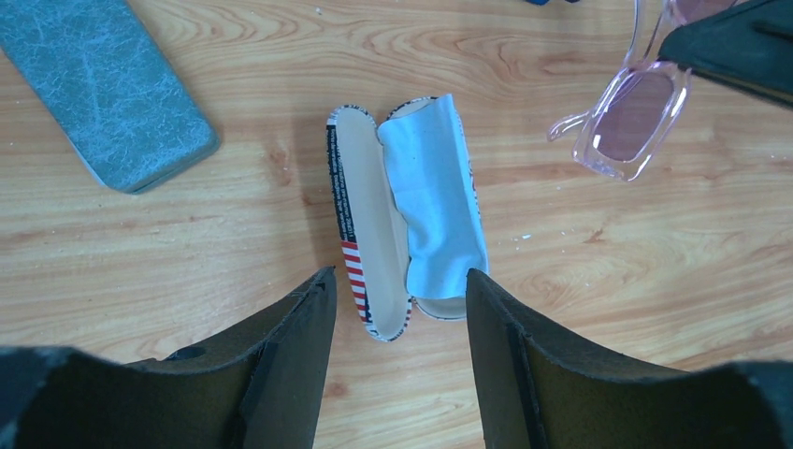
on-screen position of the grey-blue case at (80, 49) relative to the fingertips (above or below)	above
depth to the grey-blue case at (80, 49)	22.0 cm
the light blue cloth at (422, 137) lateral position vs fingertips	right: 1.4 cm
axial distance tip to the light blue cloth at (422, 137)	15.0 cm
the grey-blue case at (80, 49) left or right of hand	left
